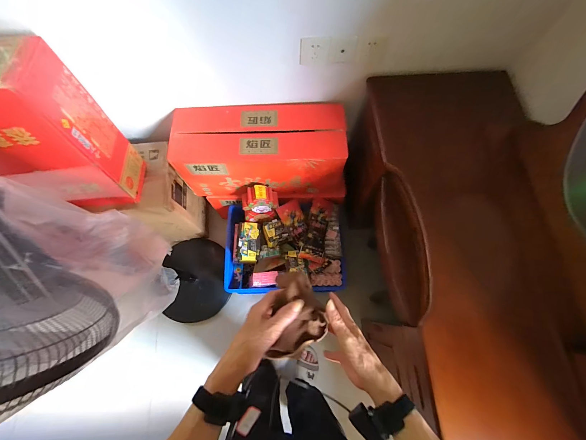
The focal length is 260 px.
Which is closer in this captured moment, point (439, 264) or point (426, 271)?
point (426, 271)

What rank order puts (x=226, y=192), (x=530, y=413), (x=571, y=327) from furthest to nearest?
(x=226, y=192) → (x=530, y=413) → (x=571, y=327)

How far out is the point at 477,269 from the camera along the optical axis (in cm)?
78.0

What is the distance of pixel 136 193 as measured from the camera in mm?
978

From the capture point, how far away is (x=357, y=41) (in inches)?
30.46

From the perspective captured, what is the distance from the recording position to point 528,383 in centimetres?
63.8

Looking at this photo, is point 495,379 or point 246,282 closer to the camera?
point 495,379

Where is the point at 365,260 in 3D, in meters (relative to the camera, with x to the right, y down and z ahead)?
(0.487, 0.269, 1.770)

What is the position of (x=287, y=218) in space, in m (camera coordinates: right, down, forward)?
(-0.023, -0.007, 1.097)

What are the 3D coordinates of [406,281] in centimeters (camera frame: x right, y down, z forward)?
(33.9, 18.5, 78.4)

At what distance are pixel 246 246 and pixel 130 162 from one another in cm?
53.3

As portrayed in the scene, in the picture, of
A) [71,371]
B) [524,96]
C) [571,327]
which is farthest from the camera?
[524,96]

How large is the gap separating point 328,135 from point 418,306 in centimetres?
61.7

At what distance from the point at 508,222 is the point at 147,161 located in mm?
1255

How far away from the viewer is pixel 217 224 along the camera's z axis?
4.776ft

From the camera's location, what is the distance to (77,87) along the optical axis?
718 mm

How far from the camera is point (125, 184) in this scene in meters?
0.918

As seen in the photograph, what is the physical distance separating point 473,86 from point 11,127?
1287mm

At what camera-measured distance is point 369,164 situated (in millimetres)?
1169

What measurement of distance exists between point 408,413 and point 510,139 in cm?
77.9

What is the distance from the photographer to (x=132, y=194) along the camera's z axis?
3.104ft

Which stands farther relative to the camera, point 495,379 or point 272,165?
point 272,165

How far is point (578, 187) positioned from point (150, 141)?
157.1cm
